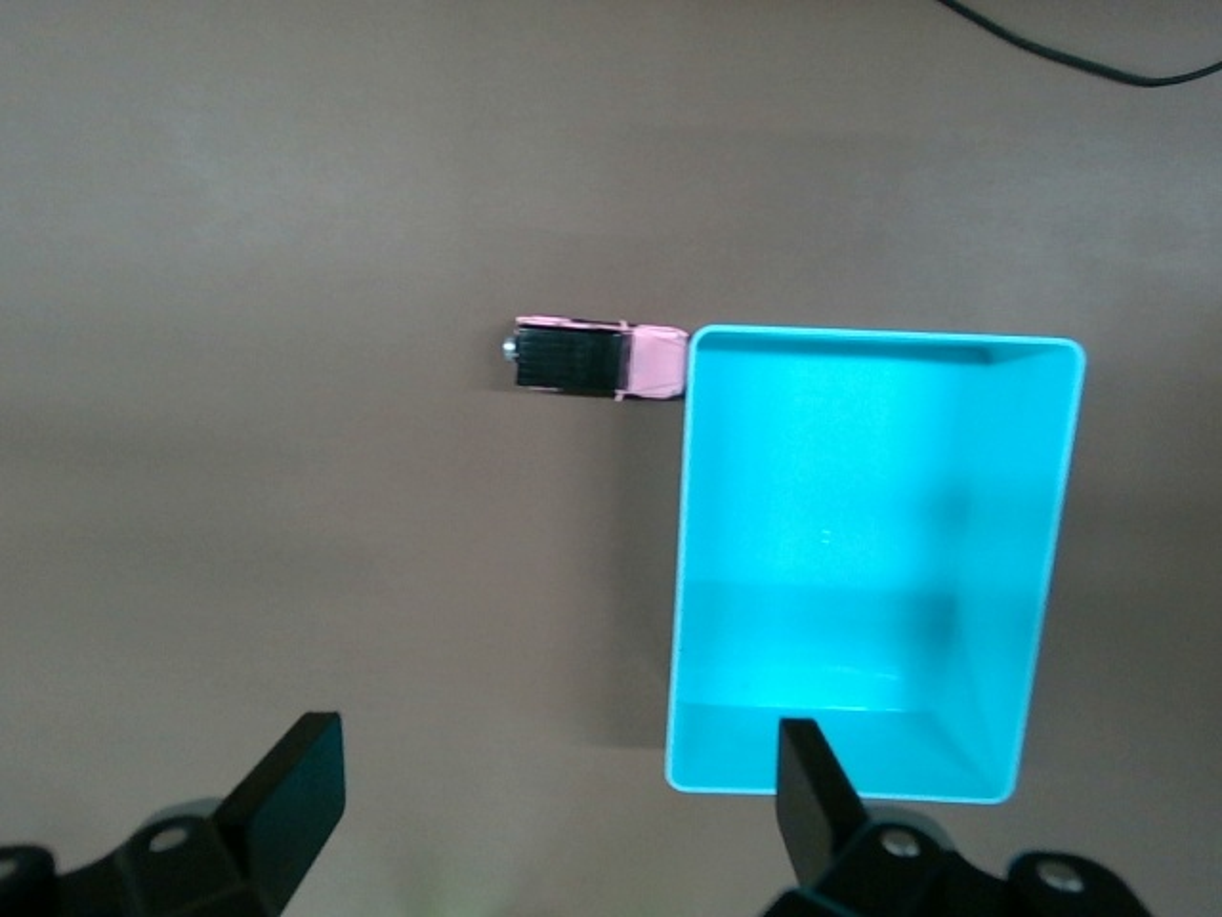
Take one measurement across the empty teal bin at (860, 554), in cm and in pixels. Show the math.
Actual span ≈ 25.8 cm
Edge pixels: (678, 555), (1050, 575)
Apparent span = sqrt((1050 - 678)^2 + (575 - 555)^2) = 373 px
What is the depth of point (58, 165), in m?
0.540
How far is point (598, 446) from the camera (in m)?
0.568
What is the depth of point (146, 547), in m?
0.600
